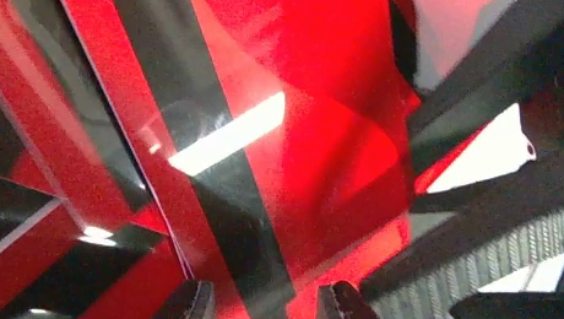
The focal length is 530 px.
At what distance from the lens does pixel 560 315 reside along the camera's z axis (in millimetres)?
106

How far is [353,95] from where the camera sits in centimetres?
11.3

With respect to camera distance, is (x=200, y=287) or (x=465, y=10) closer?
(x=200, y=287)

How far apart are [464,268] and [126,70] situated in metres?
0.07

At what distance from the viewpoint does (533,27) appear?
0.393 feet

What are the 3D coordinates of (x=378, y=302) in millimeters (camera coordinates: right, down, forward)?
(17, 26, 99)

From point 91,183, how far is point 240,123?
2.8cm

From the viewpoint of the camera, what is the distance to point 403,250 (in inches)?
4.06

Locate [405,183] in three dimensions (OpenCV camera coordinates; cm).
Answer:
(2.9, 0.5, 12.8)

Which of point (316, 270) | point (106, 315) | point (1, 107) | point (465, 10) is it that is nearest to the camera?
point (1, 107)

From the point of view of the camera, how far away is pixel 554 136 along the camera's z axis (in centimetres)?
13.4

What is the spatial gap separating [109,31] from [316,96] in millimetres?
45

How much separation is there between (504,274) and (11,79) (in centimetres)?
8.4

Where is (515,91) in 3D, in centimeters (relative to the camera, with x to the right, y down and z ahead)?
(5.3, -1.6, 12.2)

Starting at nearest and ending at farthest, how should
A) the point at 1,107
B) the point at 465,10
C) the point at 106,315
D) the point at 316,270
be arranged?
the point at 1,107, the point at 106,315, the point at 316,270, the point at 465,10

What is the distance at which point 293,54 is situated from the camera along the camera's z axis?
0.10 m

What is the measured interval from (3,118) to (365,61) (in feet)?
0.23

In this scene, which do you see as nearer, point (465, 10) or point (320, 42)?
point (320, 42)

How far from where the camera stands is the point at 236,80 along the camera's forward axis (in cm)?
9.2

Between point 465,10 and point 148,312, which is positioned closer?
point 148,312

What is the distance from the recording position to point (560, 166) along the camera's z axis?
0.297 ft

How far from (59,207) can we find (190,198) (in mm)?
23

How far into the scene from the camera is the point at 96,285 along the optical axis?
0.284ft
